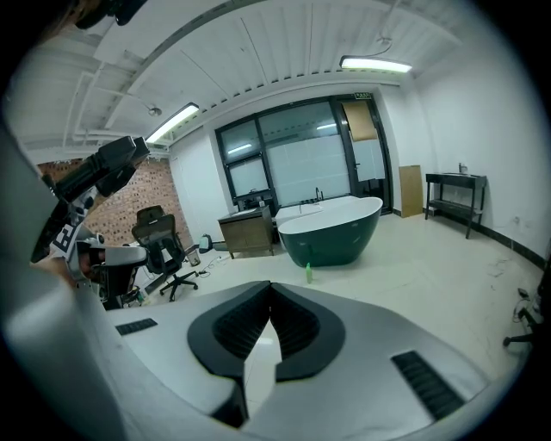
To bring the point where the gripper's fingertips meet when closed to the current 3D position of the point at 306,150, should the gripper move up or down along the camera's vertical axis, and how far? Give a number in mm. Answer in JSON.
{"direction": "up", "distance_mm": 1399}

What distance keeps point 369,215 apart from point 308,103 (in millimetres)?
2394

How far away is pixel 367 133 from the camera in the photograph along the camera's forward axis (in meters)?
1.916

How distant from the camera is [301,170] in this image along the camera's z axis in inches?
94.64

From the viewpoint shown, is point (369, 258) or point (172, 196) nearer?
point (369, 258)

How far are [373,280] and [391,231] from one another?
1.203 meters

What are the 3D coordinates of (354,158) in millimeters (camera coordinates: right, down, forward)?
(1537, -1175, 2106)

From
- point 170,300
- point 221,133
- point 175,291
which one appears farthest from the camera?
point 221,133

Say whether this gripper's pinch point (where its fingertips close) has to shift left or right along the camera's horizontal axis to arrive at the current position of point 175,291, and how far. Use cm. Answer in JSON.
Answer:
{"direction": "left", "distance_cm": 128.7}

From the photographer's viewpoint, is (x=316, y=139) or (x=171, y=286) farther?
(x=316, y=139)

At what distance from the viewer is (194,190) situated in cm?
260.6

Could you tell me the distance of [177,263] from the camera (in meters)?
1.337

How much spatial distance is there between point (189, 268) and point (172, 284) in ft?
2.238

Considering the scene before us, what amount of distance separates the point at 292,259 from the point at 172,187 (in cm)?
314.8

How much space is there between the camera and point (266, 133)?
230.0 cm

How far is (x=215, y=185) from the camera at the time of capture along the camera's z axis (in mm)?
2455

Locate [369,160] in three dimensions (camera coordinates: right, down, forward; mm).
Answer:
(1881, -1174, 2069)

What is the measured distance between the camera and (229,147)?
99.16 inches

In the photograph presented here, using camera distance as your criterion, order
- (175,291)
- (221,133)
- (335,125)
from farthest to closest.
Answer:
(221,133)
(335,125)
(175,291)

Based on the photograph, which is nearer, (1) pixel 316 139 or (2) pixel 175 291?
(2) pixel 175 291

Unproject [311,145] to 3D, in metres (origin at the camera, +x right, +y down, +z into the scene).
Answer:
(0.721, -1.425, 2.231)

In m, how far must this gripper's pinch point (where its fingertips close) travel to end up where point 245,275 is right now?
1.715

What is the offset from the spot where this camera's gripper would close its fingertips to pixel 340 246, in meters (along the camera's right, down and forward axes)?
(0.696, 0.215, 1.131)

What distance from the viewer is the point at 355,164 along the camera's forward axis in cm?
213.6

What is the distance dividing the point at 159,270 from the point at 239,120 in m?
2.927

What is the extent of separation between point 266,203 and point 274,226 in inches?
23.39

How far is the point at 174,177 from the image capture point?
2622 mm
